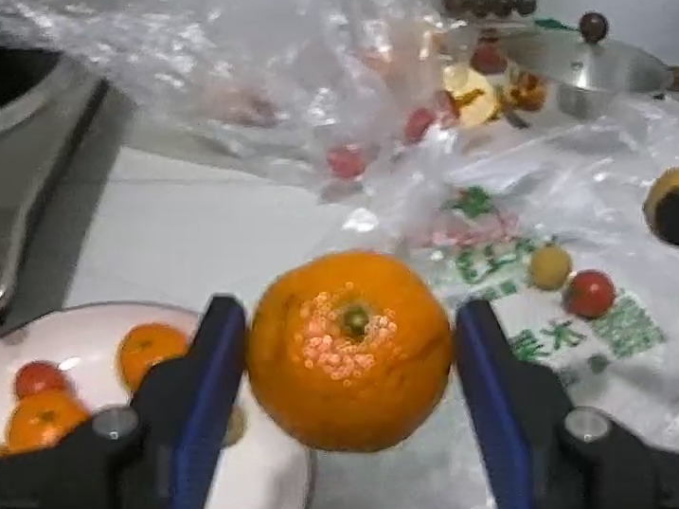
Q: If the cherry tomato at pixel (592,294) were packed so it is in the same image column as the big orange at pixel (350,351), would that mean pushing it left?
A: yes
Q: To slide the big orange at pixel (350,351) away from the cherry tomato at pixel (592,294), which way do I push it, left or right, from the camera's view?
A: left
